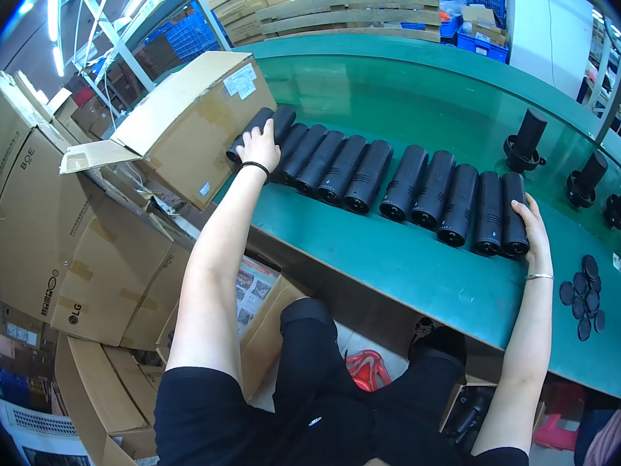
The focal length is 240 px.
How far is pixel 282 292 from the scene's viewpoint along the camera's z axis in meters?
0.860

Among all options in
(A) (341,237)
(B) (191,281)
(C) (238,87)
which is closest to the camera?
(B) (191,281)

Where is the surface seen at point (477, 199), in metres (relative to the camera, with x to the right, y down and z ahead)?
(0.309, -0.064, 0.361)

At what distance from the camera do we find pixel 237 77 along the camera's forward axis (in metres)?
0.485

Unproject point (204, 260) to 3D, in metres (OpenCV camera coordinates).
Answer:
(-0.142, 0.036, 0.296)

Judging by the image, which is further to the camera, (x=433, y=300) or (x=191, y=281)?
(x=433, y=300)

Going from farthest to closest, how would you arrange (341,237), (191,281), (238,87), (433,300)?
(238,87) → (341,237) → (433,300) → (191,281)

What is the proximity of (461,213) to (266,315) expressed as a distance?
70.4 cm

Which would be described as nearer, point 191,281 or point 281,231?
point 191,281

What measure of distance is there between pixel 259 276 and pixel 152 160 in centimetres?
66.9

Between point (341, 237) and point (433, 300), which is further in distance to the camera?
point (341, 237)

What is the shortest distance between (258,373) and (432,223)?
2.633ft

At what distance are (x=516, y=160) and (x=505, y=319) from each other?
35.7cm

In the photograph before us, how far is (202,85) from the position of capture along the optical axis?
1.470ft

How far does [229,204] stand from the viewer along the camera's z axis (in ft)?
1.152

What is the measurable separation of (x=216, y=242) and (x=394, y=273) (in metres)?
0.293

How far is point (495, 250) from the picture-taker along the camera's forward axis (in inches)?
12.83

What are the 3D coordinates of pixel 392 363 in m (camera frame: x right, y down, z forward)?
(0.361, 0.583, 0.907)

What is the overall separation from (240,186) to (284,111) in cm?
28.7

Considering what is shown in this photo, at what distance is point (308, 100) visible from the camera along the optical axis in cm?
185.3

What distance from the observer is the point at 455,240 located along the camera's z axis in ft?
1.179

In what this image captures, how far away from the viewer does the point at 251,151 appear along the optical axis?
1.411ft

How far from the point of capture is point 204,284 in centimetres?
27.5
